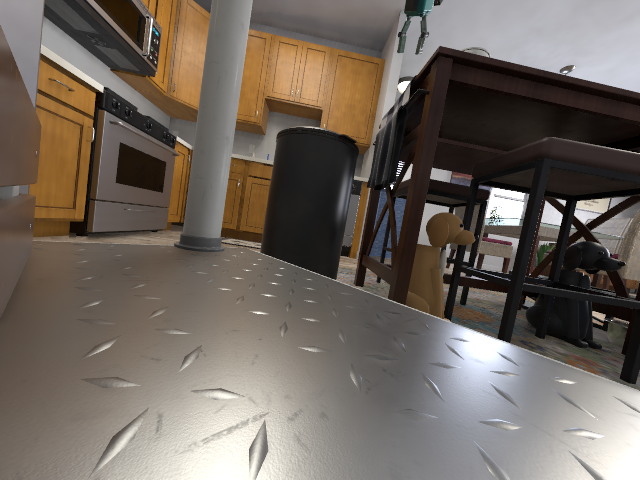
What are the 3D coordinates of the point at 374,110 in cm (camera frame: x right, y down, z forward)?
(66.6, -158.2, 275.0)

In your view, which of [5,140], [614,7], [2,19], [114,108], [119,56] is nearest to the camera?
[5,140]

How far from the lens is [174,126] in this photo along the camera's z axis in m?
2.928

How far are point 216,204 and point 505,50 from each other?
13.156ft

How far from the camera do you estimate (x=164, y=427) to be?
71 mm

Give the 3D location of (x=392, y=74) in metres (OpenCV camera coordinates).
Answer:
(0.792, -1.809, 2.460)

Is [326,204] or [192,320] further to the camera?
[326,204]

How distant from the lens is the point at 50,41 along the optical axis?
1.564 metres

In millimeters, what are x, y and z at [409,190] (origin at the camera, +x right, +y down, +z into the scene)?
(309, -171, 777)

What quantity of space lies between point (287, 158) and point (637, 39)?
413.0 centimetres

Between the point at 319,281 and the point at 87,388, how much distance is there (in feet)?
0.724

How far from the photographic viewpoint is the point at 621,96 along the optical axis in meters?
0.761

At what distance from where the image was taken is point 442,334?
182 mm

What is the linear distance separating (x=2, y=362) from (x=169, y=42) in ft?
10.650

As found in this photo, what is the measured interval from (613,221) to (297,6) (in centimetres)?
500.7

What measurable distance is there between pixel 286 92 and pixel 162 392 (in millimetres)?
3183

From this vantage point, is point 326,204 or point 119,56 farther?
point 119,56

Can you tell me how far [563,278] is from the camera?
968 mm

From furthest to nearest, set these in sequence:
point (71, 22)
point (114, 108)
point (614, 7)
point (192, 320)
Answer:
point (614, 7)
point (71, 22)
point (114, 108)
point (192, 320)

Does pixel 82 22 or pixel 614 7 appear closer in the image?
pixel 82 22

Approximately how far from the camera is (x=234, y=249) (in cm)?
41.1

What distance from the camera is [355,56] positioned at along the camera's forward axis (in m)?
2.689

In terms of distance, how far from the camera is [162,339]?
0.378ft
